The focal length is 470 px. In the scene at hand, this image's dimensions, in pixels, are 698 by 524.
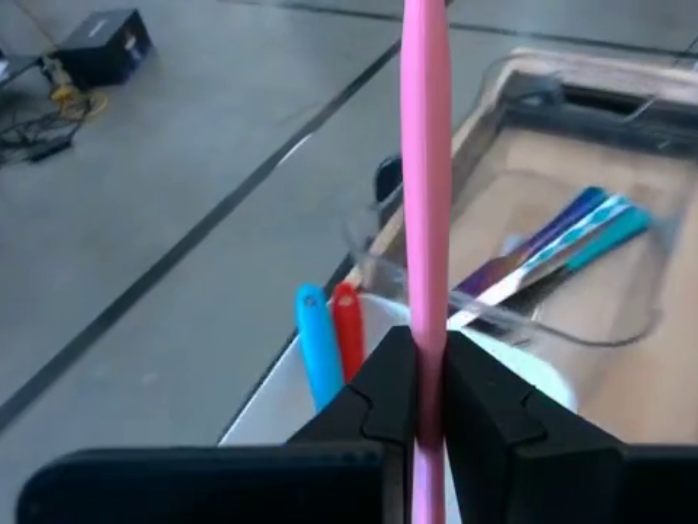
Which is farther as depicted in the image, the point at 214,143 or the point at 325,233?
the point at 214,143

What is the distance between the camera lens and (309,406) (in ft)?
0.787

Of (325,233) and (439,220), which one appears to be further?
(325,233)

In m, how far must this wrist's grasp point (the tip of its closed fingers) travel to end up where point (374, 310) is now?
0.142

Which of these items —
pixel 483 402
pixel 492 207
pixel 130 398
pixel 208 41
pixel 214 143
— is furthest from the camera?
pixel 208 41

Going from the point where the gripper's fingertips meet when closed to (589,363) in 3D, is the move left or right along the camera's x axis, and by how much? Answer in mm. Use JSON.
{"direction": "right", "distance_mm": 141}

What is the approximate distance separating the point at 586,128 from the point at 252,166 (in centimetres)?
167.3

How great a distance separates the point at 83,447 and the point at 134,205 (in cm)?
97.9

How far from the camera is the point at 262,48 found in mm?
2742

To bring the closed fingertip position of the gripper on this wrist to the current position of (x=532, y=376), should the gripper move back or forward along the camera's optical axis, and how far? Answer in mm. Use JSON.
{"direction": "forward", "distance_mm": 111}

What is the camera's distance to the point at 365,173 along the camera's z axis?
1.839 metres

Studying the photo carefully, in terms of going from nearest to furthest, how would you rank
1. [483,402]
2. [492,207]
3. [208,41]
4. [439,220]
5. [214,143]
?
[483,402] < [439,220] < [492,207] < [214,143] < [208,41]

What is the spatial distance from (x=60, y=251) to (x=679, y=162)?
6.367ft

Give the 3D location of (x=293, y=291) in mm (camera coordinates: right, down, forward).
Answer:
(-171, 93, 1489)

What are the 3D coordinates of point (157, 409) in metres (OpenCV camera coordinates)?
(-0.505, 0.393, 1.283)

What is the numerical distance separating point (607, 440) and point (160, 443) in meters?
1.336

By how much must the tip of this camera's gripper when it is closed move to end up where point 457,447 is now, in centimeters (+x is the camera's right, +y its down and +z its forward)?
(0.1, 1.3, -2.6)

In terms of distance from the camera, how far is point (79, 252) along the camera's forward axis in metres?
1.774

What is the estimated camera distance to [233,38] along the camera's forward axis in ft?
9.457

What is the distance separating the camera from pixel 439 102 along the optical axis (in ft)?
0.296

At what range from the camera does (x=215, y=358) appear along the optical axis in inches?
53.81

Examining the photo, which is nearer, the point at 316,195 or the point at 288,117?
the point at 316,195

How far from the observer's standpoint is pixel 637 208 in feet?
1.215

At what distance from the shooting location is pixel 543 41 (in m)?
2.407

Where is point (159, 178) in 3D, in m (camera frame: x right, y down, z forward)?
(-0.785, -0.348, 2.021)

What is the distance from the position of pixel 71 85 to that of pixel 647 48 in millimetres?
2995

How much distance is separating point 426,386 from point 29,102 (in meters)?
3.148
